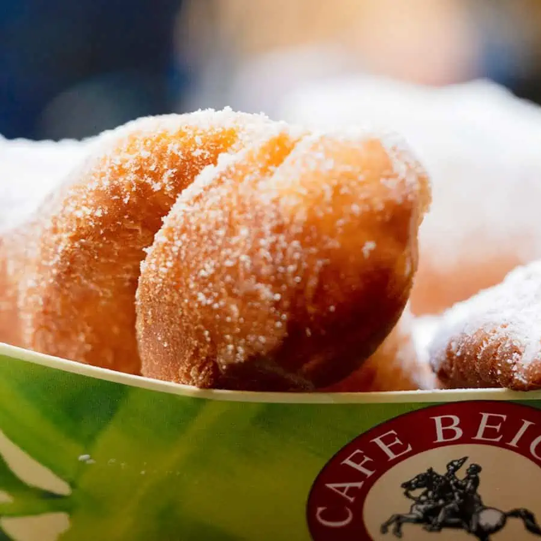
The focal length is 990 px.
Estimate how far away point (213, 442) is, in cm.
19.5
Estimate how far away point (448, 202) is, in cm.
21.9
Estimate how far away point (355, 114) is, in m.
0.21
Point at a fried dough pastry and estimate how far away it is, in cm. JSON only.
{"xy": [510, 179], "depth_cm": 22.2}
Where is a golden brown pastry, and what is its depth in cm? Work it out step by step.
Position in the image: (284, 264)
Endpoints: (143, 372), (415, 160)
Size in the image = √((415 − 143)² + (372 − 160)²) = 345 px
Physical size ≈ 6.3 cm
Depth = focal length × physical size ÷ size in the image = 990 × 6.3 ÷ 345 = 18.1 cm
